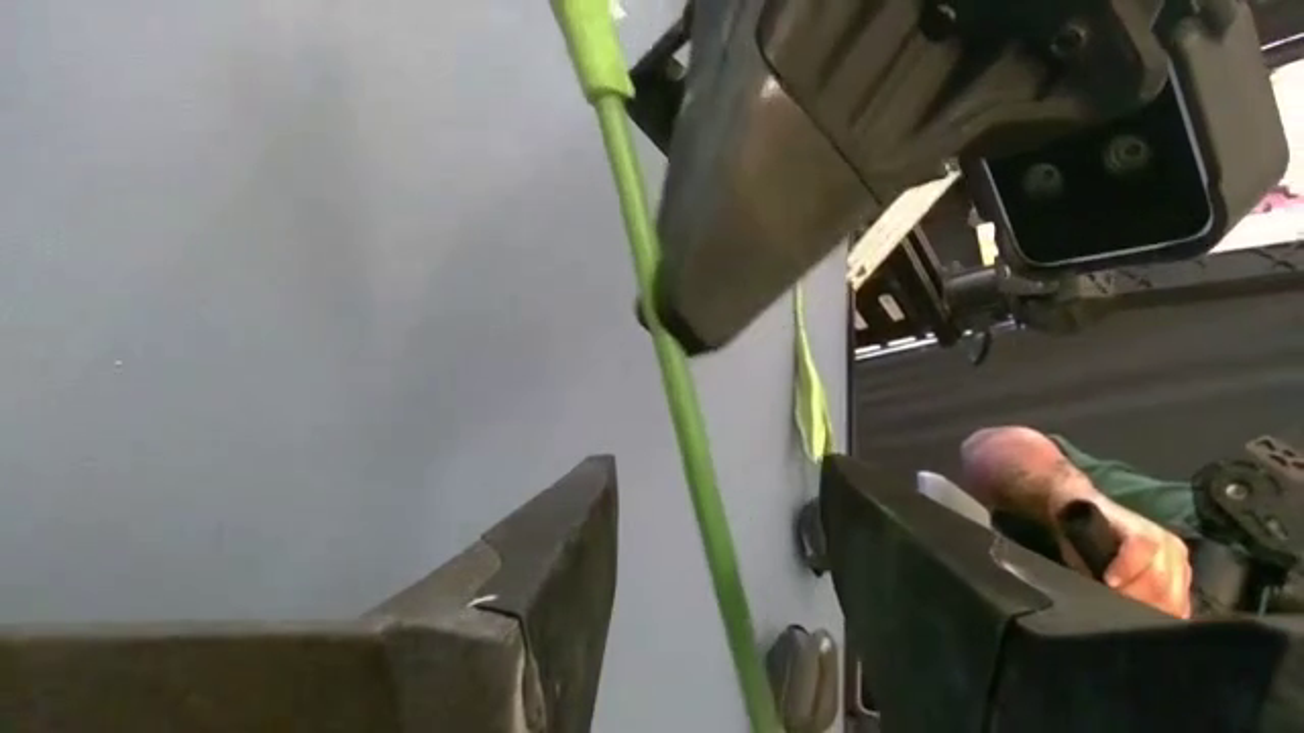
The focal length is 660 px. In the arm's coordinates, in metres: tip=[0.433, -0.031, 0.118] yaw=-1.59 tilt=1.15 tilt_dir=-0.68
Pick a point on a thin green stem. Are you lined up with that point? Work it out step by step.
Thin green stem: at (683, 416)
Going straight down, the gripper lands at: (349, 560)
Gap right in the picture ~ -0.014 m, ignoring height (the point only appears right of the landing spot because of the viewpoint)
Gap up in the picture ~ 0.008 m
Picture right, in the arm's axes = (cos(yaw), sin(yaw)) = (cos(-1.59), sin(-1.59)) = (-0.019, -1.000)
Picture up, in the arm's axes = (-sin(yaw), cos(yaw)) = (1.000, -0.019)
Move = gap right * picture right + gap up * picture up = -0.014 * (-0.019, -1.000) + 0.008 * (1.000, -0.019) = (0.008, 0.014) m
Target = tip + move = (0.433, -0.031) + (0.008, 0.014) = (0.441, -0.017) m
Length of the move = sqrt(0.008**2 + 0.014**2) = 0.016 m
Lined up (within 0.02 m)? 0.016 < 0.02, so yes
